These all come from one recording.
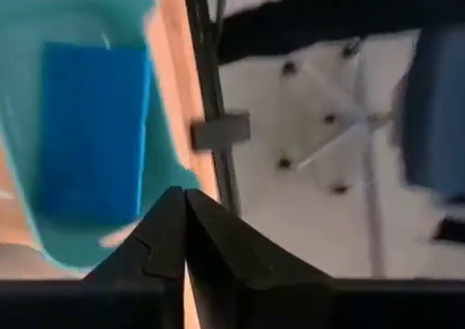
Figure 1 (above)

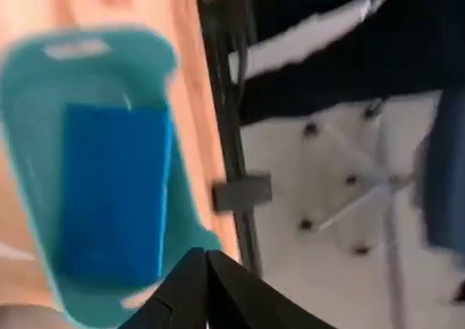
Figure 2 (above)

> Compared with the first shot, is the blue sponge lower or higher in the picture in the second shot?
lower
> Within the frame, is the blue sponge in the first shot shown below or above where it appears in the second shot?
above
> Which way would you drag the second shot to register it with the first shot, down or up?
up
